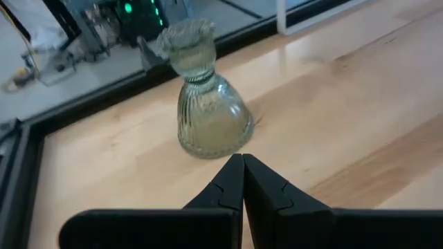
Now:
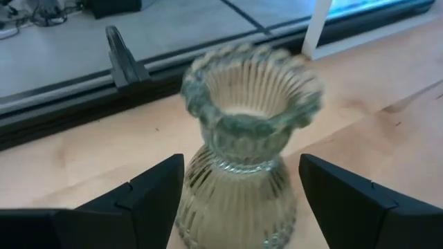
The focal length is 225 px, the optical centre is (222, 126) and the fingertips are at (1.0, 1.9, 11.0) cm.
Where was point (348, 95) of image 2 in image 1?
[310, 54]
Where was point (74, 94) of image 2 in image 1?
[118, 81]
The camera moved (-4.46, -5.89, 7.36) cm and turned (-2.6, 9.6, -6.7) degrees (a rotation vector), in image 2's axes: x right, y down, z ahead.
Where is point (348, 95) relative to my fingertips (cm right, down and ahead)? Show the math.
In image 1: (310, 54)
Lens distortion: small
With the camera's turn undone = (310, 54) rotated by (2.6, -9.6, 6.7) degrees = (278, 55)
Parallax in x = 278 - 348 = -70 px
Pixels from centre = 278 - 222 = 56 px
Depth = (focal length · move right - pixels from centre · move ahead) / parallax = (225 · (-4.46) - 56 · 7.36) / (-70) = (-1003.5 - 412.16) / (-70) = -1415.66 / (-70) = 20.2 cm
Right of the camera = (x - centre x) · depth / focal length = (348 - 222) · 20.2 / 225 = 11.3 cm
Down from the camera = (y - centre y) · depth / focal length = (95 - 126) · 20.2 / 225 = -2.8 cm
Offset = (right, down, depth) - fingertips = (11.3, -2.8, 20.2) - (1.0, 1.9, 11.0) = (10.3, -4.7, 9.2) cm
Would the fingertips close on that exact spot? no
